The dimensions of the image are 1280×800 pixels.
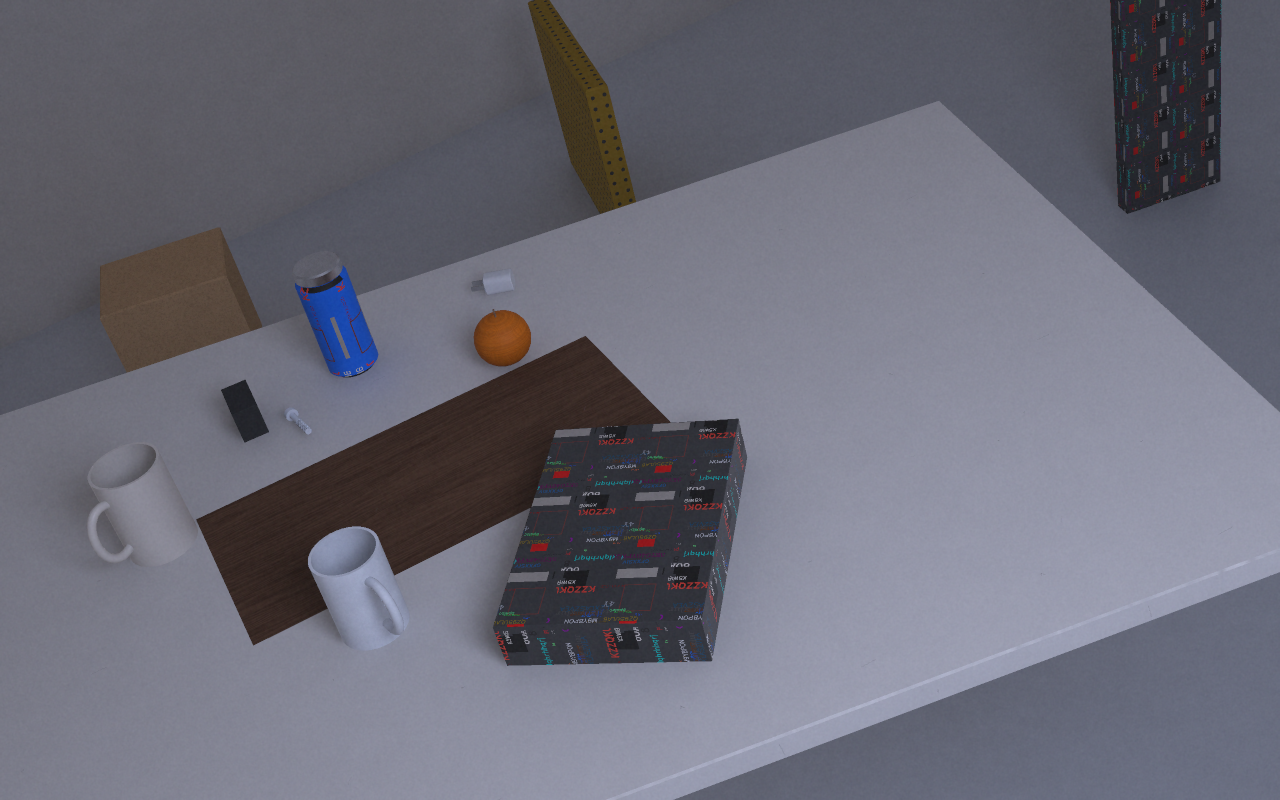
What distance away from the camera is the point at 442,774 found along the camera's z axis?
1.401m

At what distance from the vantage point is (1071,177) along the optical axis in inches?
139.89

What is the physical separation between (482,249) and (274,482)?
2.108m

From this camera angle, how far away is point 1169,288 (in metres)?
3.160

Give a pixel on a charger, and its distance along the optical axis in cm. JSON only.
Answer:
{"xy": [495, 282], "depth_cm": 199.8}

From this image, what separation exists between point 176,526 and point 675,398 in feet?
1.819

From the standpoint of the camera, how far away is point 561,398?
5.925ft

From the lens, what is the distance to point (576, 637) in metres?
1.448

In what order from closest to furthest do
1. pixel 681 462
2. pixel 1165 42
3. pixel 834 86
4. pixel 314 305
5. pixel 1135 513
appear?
pixel 1135 513 → pixel 681 462 → pixel 314 305 → pixel 1165 42 → pixel 834 86

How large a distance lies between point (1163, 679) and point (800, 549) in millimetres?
1116

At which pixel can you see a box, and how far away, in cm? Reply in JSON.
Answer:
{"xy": [244, 411], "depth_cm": 185.0}

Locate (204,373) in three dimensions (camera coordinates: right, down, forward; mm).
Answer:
(-547, -33, 2011)

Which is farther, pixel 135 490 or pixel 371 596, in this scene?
pixel 135 490

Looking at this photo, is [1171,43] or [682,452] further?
[1171,43]

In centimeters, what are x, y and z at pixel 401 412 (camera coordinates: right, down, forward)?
(-27.6, 1.4, 185.2)

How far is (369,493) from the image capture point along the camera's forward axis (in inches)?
68.59

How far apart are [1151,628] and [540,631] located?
1.372 metres

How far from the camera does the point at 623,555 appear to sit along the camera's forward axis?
4.908 ft

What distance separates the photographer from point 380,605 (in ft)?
4.995
